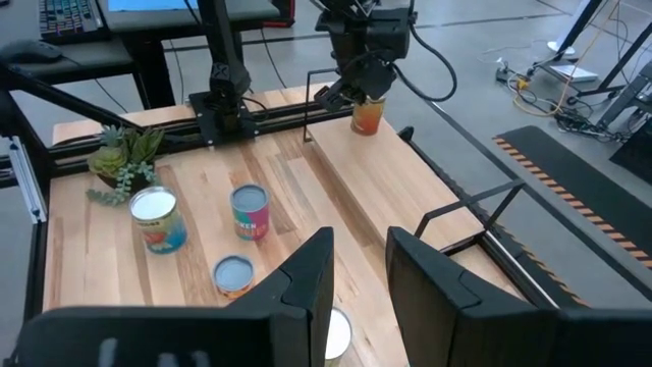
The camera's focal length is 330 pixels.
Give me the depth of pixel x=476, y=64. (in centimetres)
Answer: About 330.6 centimetres.
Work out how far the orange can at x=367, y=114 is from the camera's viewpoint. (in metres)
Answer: About 0.746 metres.
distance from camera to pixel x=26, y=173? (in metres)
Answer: About 0.575 metres.
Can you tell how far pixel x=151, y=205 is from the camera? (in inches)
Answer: About 20.2 inches.
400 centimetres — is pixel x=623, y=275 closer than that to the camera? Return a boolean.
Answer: True
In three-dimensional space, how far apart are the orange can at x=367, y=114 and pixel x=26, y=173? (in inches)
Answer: About 25.9 inches.
